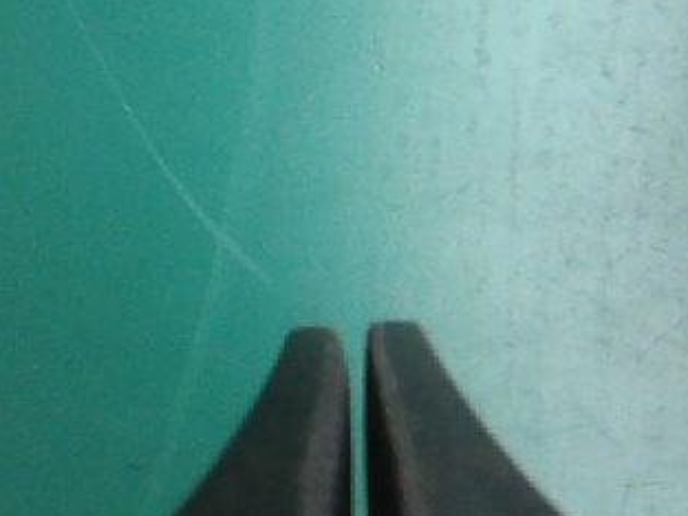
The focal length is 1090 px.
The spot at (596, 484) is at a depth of 30.6cm.
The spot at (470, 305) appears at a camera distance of 31.2cm.
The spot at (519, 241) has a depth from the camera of 31.4cm.
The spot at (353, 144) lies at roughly 31.8cm from the camera.
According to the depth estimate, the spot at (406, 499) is 8.5cm from the camera.
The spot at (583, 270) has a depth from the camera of 31.2cm.
